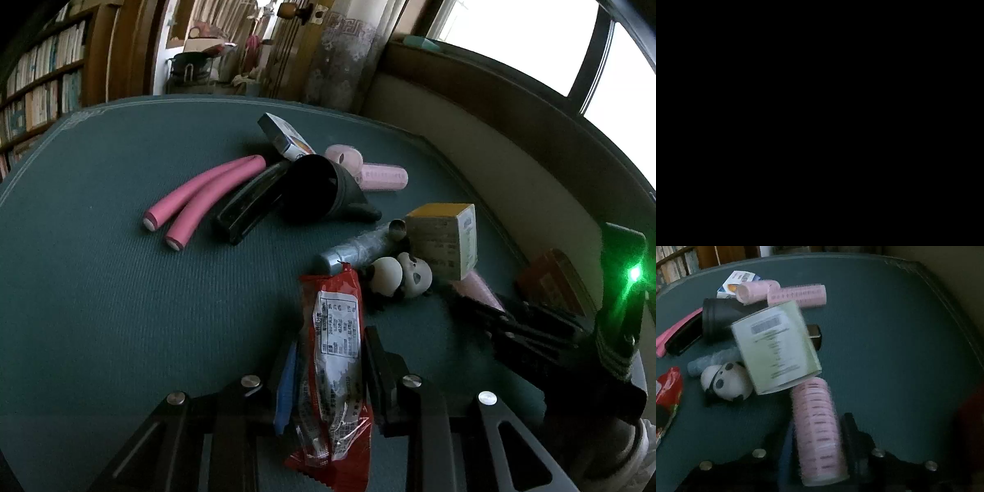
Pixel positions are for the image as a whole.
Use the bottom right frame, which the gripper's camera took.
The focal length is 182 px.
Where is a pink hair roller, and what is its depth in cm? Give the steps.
Position in the image: (818, 433)
Opposite edges: (795, 436), (840, 427)
Apparent size = sqrt((840 - 795)^2 + (436 - 427)^2) = 46 px
Actual size ≈ 2.7 cm
Distance from the camera = focal length * actual size / apparent size = 182 * 2.7 / 46 = 10.7 cm
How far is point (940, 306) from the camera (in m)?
0.23
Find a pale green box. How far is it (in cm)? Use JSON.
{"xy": [775, 346], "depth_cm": 11.5}
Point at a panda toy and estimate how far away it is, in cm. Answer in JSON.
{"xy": [725, 385], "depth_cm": 12.7}
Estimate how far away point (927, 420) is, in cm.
12.2
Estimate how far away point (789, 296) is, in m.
0.20
